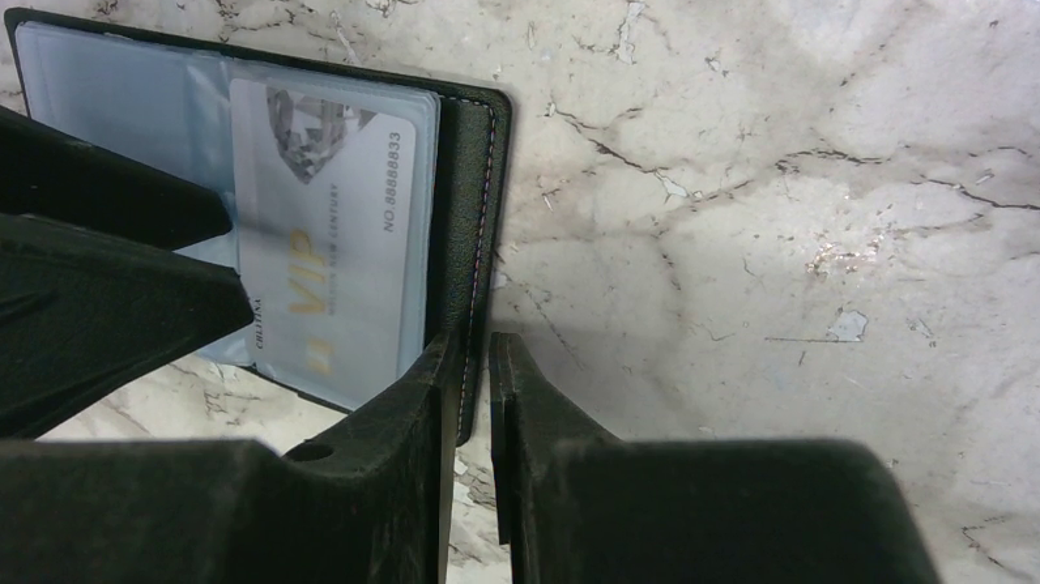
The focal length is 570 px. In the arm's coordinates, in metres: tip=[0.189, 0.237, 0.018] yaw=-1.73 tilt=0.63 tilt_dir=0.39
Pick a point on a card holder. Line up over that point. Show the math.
Card holder: pixel (473, 123)
Spot straight below the gripper: (488, 331)
Gap right in the image: about 0.000 m
Gap up in the image: about 0.056 m
Image right, in the arm's axes = (cos(yaw), sin(yaw)) = (cos(-1.73), sin(-1.73)) = (-0.159, -0.987)
Image up, in the arm's axes = (-sin(yaw), cos(yaw)) = (0.987, -0.159)
Move = gap right * image right + gap up * image up = 0.000 * (-0.159, -0.987) + 0.056 * (0.987, -0.159) = (0.055, -0.009) m
Target = tip + move = (0.189, 0.237) + (0.055, -0.009) = (0.244, 0.228) m
Length of the move = sqrt(0.055^2 + (-0.009)^2) = 0.056 m
Lined up already (within 0.02 m)? 0.056 >= 0.02, so no
